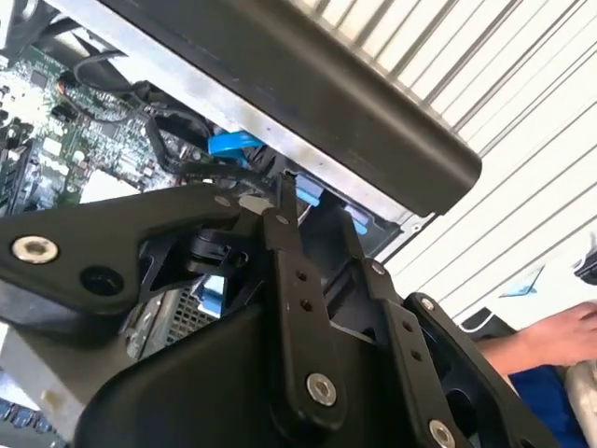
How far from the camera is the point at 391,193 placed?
0.176m

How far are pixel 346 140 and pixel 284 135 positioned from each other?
2.7 cm

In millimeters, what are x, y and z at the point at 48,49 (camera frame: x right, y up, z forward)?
(-196, 136, 287)

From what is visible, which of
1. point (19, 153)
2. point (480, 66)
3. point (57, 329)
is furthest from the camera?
point (19, 153)

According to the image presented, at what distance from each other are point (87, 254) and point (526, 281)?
643mm

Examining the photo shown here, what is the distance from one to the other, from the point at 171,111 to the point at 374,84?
204 millimetres

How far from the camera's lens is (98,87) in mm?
296

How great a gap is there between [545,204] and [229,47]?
1.182 feet

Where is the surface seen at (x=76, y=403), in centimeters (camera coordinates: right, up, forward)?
(-3.5, -2.9, 5.9)

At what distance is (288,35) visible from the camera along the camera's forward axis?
0.459ft

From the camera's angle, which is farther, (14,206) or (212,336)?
(14,206)

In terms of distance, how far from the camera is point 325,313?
8.5 cm

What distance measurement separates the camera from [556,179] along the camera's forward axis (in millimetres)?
349

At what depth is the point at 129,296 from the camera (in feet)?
0.221

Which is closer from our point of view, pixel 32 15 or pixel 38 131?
pixel 32 15

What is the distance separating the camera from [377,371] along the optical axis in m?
0.085

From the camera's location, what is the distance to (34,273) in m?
0.061

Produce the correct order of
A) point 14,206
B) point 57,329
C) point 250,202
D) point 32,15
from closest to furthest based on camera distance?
point 57,329 → point 250,202 → point 32,15 → point 14,206

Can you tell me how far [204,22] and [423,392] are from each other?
13.7 centimetres

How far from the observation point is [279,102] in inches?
5.97

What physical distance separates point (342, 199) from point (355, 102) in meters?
0.053

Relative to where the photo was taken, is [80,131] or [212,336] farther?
[80,131]

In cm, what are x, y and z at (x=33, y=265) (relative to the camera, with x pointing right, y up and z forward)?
(-4.5, -0.7, 6.3)
